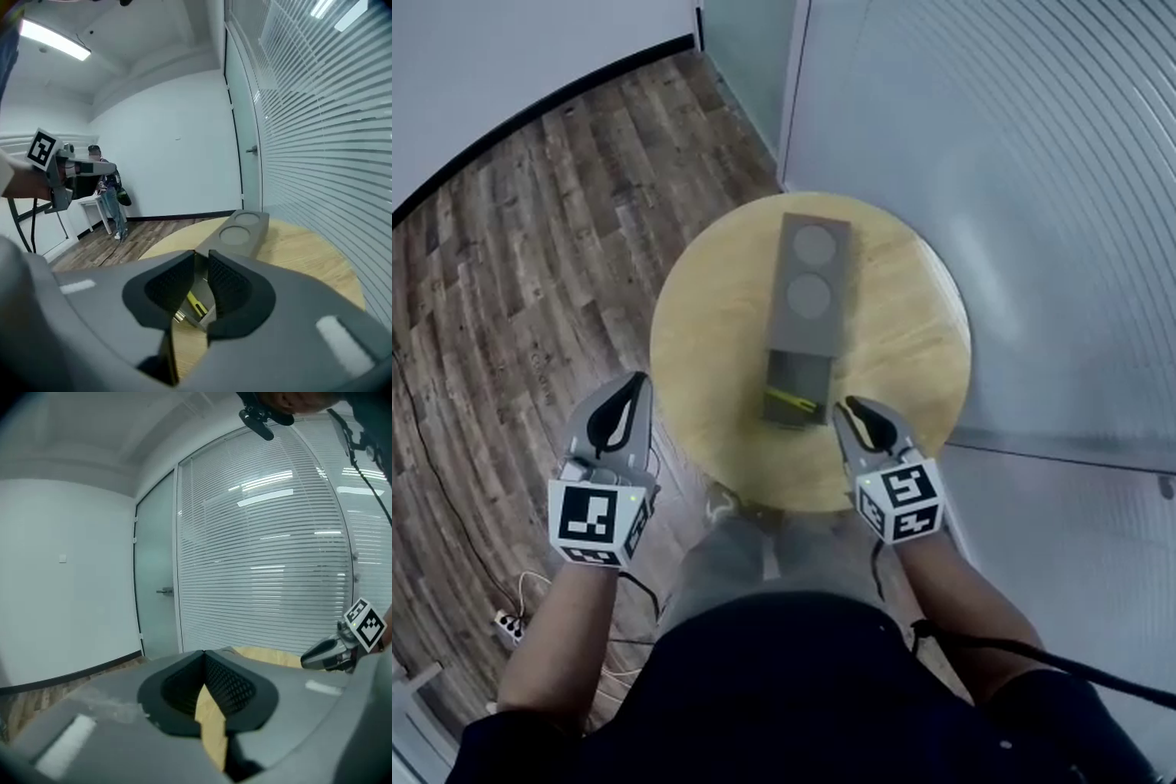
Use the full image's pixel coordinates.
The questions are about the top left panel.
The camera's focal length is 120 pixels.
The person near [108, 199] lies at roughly 1.62 meters from the camera.
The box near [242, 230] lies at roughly 0.28 meters from the camera.
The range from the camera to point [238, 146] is 1.51 meters.
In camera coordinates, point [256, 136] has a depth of 0.71 meters.
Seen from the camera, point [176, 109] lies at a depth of 1.55 meters.
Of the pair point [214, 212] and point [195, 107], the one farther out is point [214, 212].
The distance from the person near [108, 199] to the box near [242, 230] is 2.01 meters.
